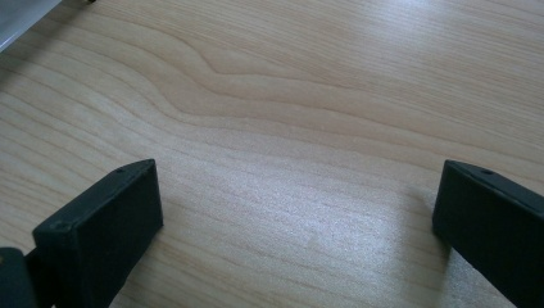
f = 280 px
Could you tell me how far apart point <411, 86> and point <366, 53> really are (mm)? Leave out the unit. 30
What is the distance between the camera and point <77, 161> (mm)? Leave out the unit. 130
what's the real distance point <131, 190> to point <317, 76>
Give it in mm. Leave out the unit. 108
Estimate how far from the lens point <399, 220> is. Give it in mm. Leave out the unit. 118
